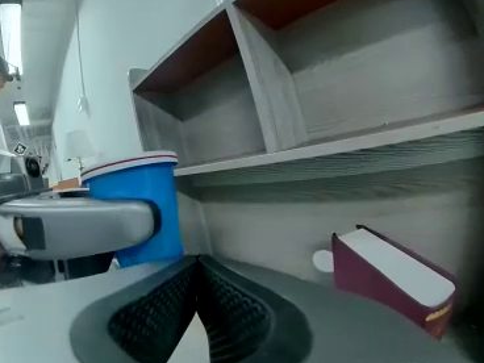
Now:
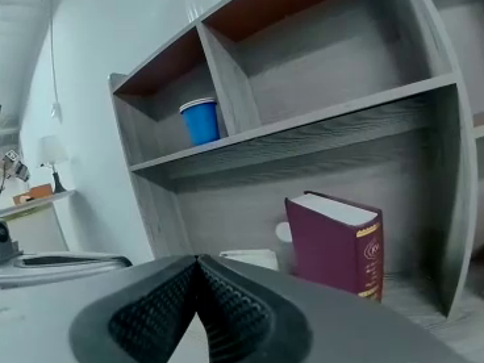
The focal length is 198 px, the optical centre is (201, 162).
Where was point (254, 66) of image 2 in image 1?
[298, 60]
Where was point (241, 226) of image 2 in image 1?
[272, 248]
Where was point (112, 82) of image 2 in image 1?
[132, 78]
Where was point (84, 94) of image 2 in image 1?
[109, 89]
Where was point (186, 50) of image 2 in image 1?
[215, 39]
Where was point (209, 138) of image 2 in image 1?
[243, 148]
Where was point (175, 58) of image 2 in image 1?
[202, 48]
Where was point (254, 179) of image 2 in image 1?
[293, 197]
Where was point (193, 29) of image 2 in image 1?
[223, 13]
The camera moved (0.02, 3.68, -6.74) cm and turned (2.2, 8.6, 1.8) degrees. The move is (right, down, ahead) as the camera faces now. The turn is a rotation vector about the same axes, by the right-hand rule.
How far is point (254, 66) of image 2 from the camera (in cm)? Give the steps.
In image 1: (298, 60)
Lens distortion: too large to triangulate
Depth by eye ~ 38.9 cm
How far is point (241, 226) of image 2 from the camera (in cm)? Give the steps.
In image 1: (272, 248)
Lens distortion: too large to triangulate
Depth by eye ~ 48.1 cm
